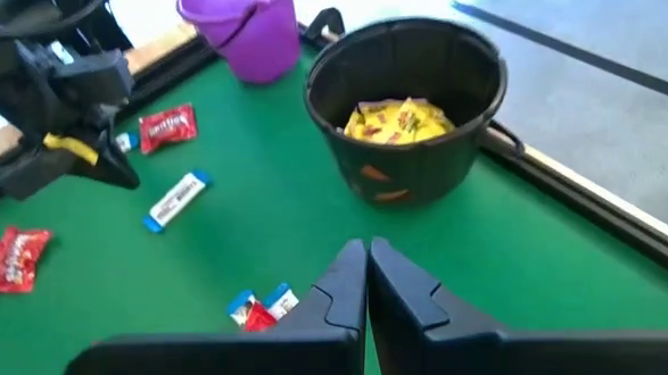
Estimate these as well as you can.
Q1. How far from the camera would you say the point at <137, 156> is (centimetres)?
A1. 53.4 centimetres

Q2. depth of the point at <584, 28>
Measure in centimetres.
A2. 172.3 centimetres

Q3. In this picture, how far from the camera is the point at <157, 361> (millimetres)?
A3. 34 millimetres

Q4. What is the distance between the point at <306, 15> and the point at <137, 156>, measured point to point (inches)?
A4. 13.7 inches

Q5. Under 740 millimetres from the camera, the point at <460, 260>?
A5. Yes

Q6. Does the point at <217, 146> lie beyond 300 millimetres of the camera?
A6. Yes

